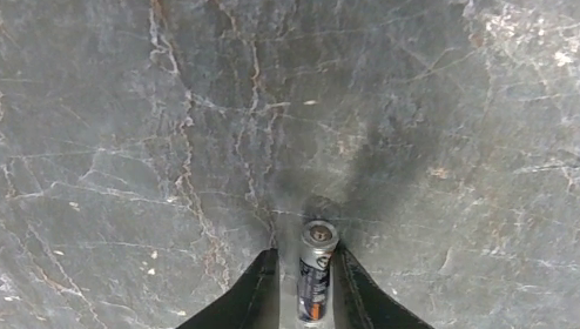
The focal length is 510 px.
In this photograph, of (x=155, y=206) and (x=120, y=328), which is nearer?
(x=155, y=206)

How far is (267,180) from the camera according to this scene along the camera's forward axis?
0.436 ft

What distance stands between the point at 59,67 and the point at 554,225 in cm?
12.6

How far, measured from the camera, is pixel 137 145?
13.3 cm

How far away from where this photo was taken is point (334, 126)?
0.384 feet

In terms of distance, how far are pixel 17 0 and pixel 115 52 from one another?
0.072 feet

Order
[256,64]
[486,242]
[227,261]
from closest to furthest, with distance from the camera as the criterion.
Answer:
[256,64], [486,242], [227,261]

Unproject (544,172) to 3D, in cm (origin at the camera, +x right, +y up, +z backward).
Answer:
(5.8, -0.2, -11.4)

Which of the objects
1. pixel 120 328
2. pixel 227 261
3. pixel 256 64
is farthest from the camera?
pixel 120 328

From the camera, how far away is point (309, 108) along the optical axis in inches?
4.53

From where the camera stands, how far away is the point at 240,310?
9.6 centimetres

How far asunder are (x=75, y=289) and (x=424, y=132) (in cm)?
14.7

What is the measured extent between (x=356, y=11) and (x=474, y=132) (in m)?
0.04

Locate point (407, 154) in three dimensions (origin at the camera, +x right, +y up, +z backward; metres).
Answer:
(0.028, 0.002, -0.118)

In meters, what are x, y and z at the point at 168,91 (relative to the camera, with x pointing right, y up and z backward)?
(-0.028, 0.017, -0.120)

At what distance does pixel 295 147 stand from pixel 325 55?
0.03 metres

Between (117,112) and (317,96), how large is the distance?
0.05m

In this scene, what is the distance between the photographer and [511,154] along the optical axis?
11.2 cm

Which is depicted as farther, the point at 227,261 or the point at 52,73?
the point at 227,261

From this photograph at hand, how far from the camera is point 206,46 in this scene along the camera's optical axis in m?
0.11

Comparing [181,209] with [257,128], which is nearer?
[257,128]

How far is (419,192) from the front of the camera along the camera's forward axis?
0.410ft

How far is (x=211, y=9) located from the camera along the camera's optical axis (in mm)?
104
